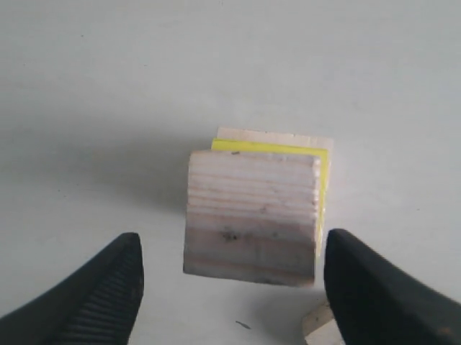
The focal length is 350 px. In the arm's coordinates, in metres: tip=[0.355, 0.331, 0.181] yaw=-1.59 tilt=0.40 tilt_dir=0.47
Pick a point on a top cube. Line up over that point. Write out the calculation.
Top cube: pixel (251, 216)
Spot straight below the gripper: (239, 248)
Error right in the picture ≈ 0.005 m
Error up in the picture ≈ 0.012 m
Picture right, in the arm's axes = (cos(yaw), sin(yaw)) = (cos(-1.59), sin(-1.59)) = (-0.019, -1.000)
Picture up, in the arm's axes = (-sin(yaw), cos(yaw)) = (1.000, -0.019)
Move = error right × picture right + error up × picture up = 0.005 × (-0.019, -1.000) + 0.012 × (1.000, -0.019) = (0.012, -0.005) m
New position = tip + move = (0.355, 0.331) + (0.012, -0.005) = (0.367, 0.326) m
Length of the move = √(0.012² + (-0.005)²) = 0.013 m
Lined up to begin with (within 0.02 m)? 0.013 < 0.02, so yes
